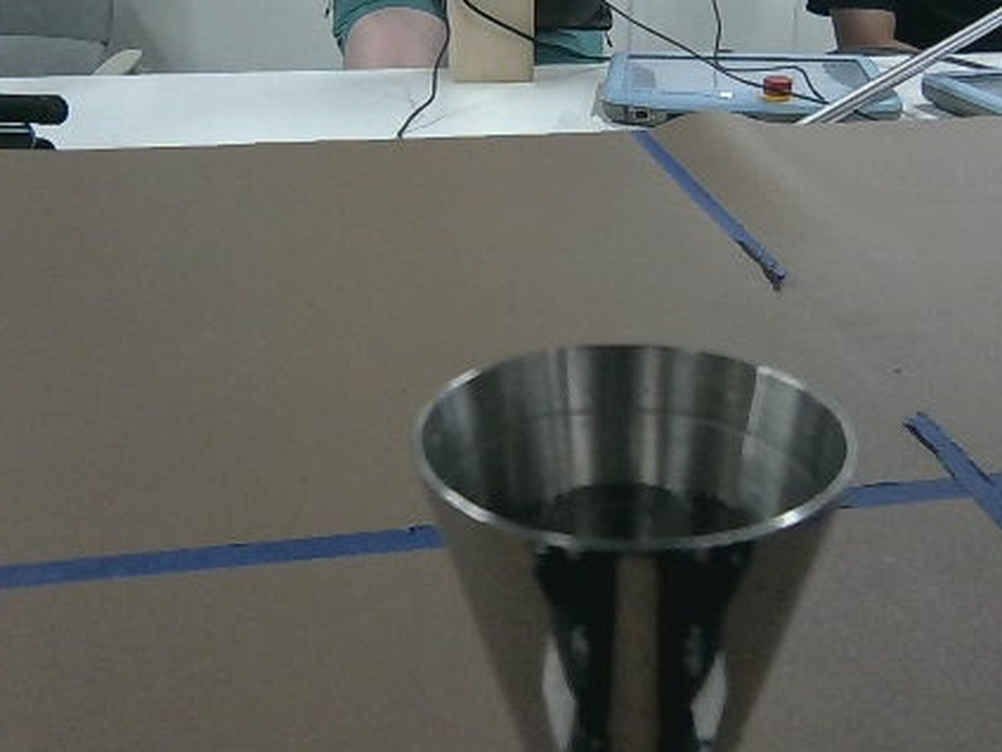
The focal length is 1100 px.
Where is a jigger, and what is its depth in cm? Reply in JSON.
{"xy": [629, 497], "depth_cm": 17.8}
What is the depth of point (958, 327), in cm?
43.2
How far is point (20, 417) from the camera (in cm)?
36.1
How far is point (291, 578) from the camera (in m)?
0.28
